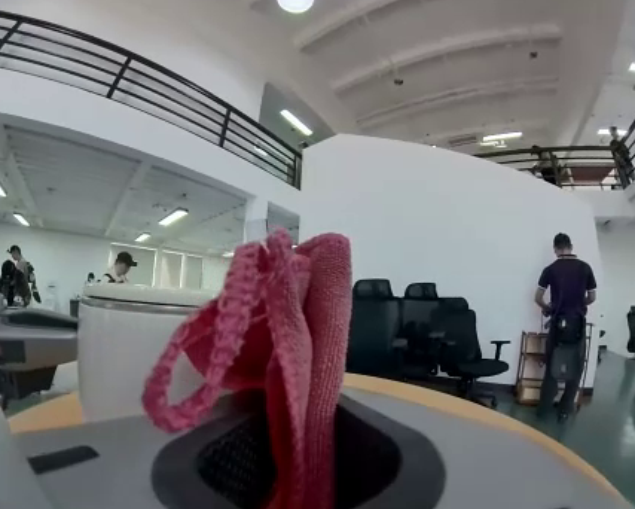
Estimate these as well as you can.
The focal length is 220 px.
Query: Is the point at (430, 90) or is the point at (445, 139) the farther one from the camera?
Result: The point at (445, 139).
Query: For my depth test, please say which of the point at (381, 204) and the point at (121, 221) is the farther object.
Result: The point at (121, 221).
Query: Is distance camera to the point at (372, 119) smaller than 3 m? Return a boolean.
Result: False
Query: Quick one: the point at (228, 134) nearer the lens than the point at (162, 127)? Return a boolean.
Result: False
